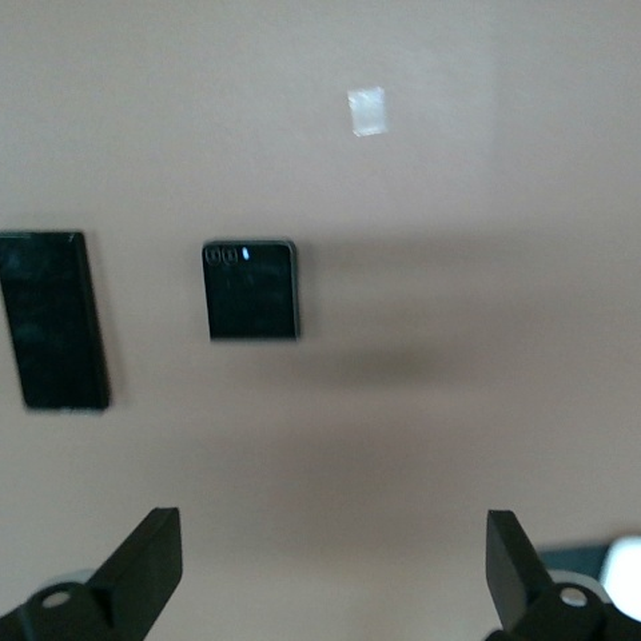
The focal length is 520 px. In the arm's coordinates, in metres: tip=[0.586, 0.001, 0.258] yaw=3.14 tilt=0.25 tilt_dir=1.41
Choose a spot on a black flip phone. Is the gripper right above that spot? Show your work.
Black flip phone: pixel (251, 289)
Where the gripper would land: (367, 292)
Offset right in the image ≈ -0.092 m
Offset up in the image ≈ 0.006 m
Image right, in the arm's axes = (cos(yaw), sin(yaw)) = (cos(3.14), sin(3.14)) = (-1.000, 0.002)
Image up, in the arm's axes = (-sin(yaw), cos(yaw)) = (-0.002, -1.000)
Move = offset right * image right + offset up * image up = -0.092 * (-1.000, 0.002) + 0.006 * (-0.002, -1.000) = (0.092, -0.006) m
Goal = tip + move = (0.586, 0.001) + (0.092, -0.006) = (0.678, -0.005) m
Distance to move = sqrt(0.092^2 + (-0.006)^2) = 0.092 m
Lined up (within 0.02 m)? 0.092 >= 0.02, so no
